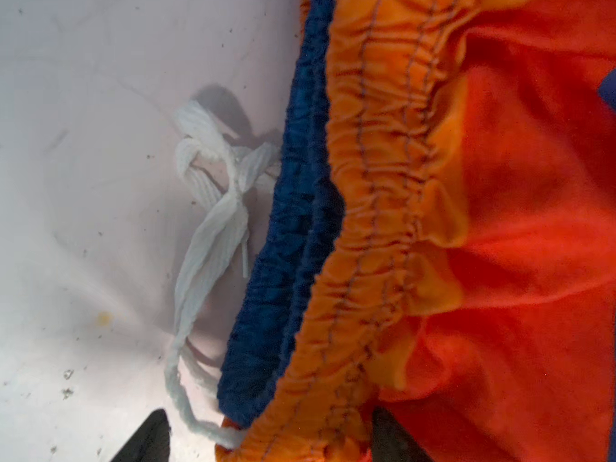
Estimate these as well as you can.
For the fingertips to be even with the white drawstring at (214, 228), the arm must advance 4 centimeters.
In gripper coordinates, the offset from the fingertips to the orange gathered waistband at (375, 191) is 3 centimeters to the right, 6 centimeters up and 2 centimeters forward.
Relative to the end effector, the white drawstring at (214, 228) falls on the left.
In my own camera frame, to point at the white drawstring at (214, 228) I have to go up.
